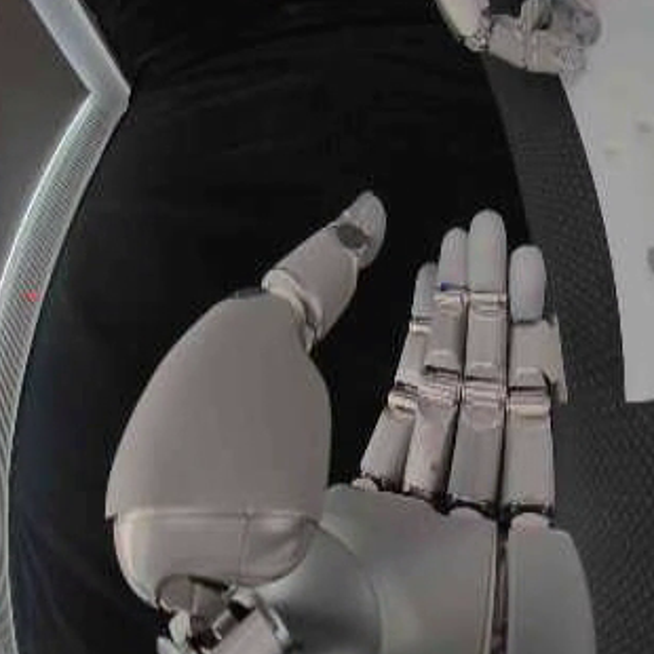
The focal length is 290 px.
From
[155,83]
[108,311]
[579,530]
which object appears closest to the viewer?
[579,530]

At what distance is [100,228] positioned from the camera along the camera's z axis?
1.062 metres

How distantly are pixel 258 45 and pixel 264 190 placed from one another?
3.425 feet

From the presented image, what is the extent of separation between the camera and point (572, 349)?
0.679ft

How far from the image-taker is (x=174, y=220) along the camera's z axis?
980mm

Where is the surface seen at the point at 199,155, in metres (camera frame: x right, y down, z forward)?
(-0.556, -0.588, 1.089)

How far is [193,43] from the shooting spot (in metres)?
1.331

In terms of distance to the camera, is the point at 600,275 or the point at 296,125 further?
the point at 296,125

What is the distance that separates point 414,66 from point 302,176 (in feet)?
2.253

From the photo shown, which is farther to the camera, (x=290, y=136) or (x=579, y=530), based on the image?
(x=290, y=136)

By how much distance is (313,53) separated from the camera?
1.190m

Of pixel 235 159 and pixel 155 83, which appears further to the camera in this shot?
pixel 155 83

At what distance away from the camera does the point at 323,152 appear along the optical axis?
932 mm

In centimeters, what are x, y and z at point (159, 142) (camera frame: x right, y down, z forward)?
(-85.5, -73.8, 120.1)

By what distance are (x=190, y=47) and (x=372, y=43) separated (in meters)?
1.122

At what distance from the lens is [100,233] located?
105.4cm

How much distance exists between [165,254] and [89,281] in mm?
409

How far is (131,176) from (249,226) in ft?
2.709

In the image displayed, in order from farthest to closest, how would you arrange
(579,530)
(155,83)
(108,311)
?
(155,83) > (108,311) > (579,530)

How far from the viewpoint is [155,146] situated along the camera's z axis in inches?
47.12

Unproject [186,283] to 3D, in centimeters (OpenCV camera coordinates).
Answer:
(-45.7, -11.1, 87.2)

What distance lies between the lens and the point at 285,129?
1022 mm

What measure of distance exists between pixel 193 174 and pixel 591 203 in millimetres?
1247
